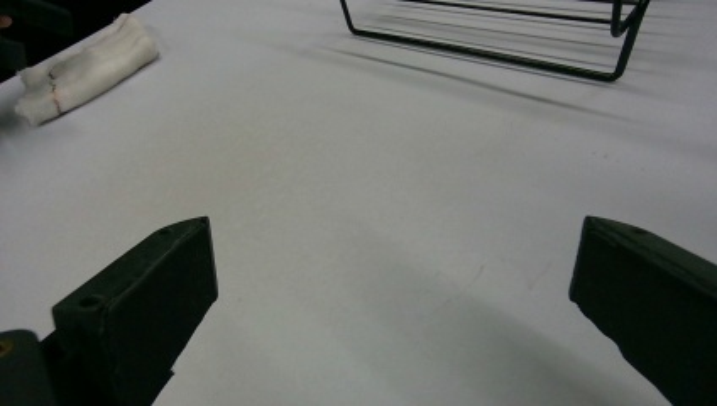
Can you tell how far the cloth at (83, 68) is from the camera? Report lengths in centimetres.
38.2 centimeters
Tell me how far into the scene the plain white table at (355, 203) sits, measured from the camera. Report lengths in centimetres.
18.7 centimeters
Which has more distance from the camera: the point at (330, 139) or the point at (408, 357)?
The point at (330, 139)
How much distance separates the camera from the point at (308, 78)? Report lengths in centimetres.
28.0 centimeters
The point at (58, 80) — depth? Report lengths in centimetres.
37.5 centimeters
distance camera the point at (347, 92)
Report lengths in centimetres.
25.4 centimeters
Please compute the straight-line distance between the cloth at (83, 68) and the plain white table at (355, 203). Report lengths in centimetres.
37.4 centimeters
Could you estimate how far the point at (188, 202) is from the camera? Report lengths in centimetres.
22.4 centimeters
